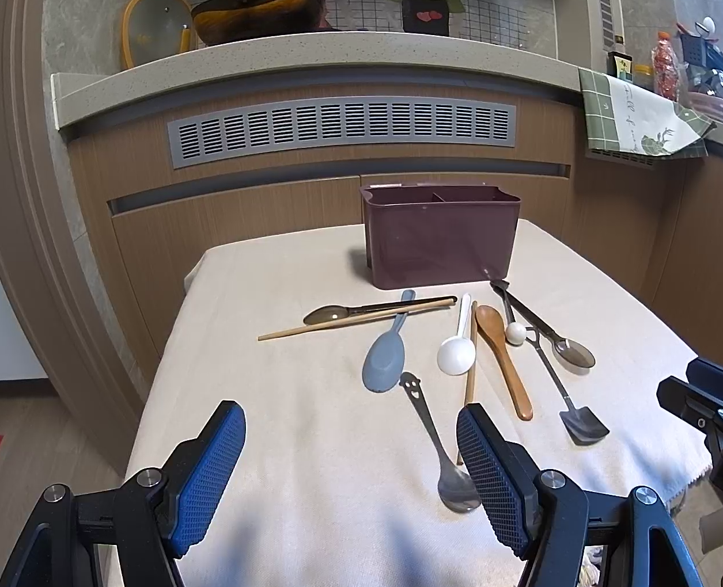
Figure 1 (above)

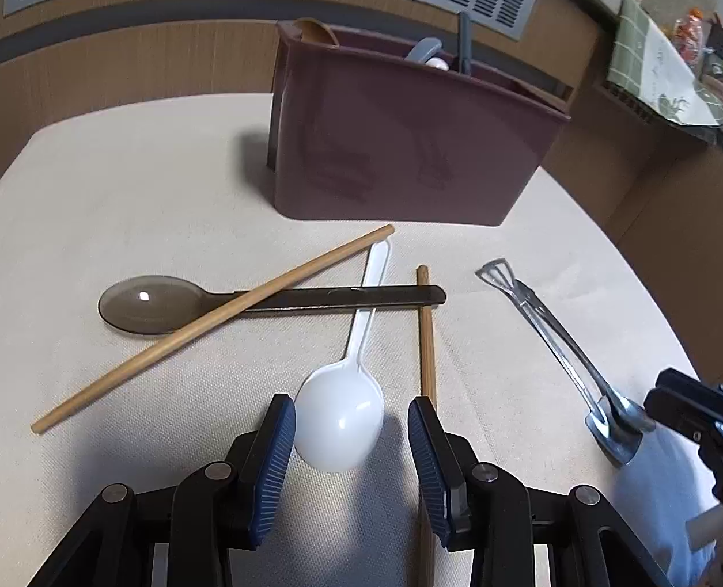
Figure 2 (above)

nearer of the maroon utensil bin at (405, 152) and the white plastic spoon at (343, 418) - the white plastic spoon
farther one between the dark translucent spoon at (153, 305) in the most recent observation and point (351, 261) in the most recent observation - point (351, 261) in the most recent observation
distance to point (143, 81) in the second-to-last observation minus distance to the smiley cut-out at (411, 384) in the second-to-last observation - 10.4 centimetres
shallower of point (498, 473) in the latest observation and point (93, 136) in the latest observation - point (498, 473) in the latest observation
